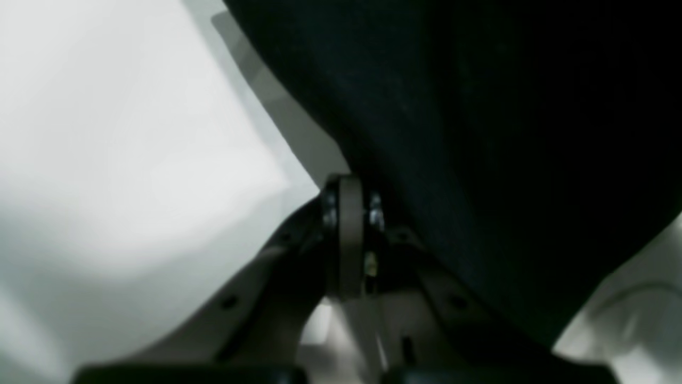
Looking through the camera, the spot at pixel (127,333) is about 10.9 cm away.
The estimated distance from the spot at pixel (127,333) to the spot at pixel (273,116) is 10.1 cm.
The camera is separated from the spot at pixel (219,234) by 11.4 cm.
The depth of the spot at pixel (301,109) is 11.6 cm.
